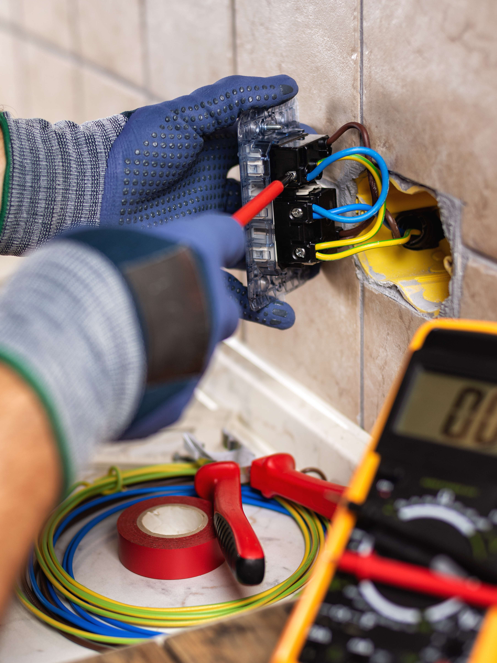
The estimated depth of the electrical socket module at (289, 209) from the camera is 60.9 centimeters.
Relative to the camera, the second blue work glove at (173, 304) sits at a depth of 44.8 centimeters.
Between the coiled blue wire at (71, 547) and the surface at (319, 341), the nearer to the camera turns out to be the coiled blue wire at (71, 547).
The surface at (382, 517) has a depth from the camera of 44.1 centimeters.
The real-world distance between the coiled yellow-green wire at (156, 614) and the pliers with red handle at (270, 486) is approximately 12.6 centimeters.
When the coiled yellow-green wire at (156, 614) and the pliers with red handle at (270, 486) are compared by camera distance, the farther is the pliers with red handle.
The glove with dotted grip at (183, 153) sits 62.1 centimeters from the camera.
